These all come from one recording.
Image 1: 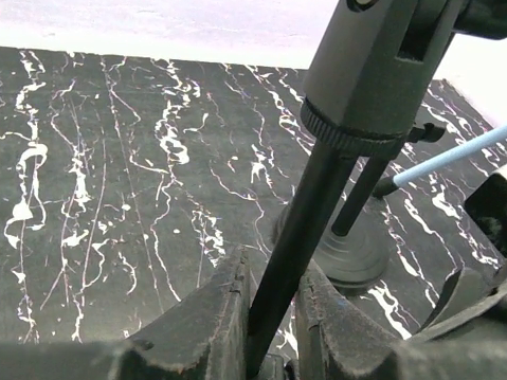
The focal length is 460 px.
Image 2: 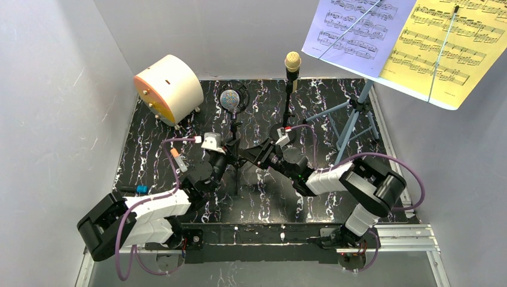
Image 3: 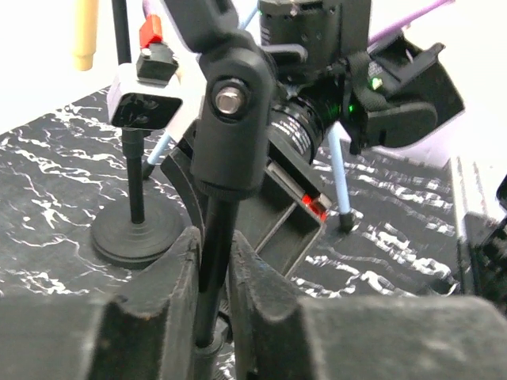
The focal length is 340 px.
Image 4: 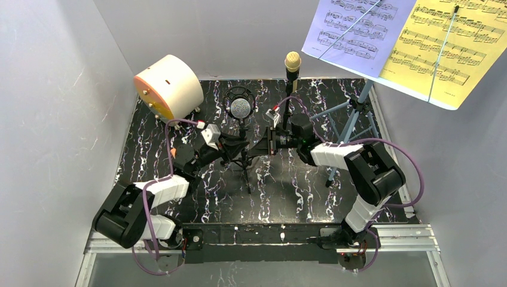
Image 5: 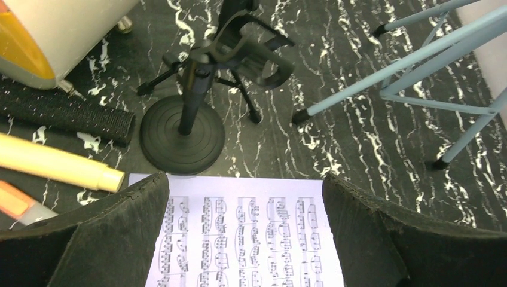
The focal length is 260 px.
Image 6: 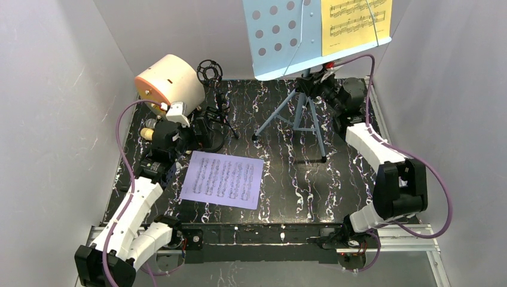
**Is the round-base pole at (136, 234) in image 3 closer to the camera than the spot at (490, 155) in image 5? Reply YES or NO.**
YES

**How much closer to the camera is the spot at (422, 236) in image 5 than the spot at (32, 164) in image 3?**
415 mm

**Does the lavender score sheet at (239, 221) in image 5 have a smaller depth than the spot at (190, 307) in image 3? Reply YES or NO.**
NO

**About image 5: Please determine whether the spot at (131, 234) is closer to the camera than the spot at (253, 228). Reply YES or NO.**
YES

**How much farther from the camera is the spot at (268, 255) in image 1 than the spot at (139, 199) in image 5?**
298 mm

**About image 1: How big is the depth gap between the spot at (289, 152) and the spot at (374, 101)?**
444 mm

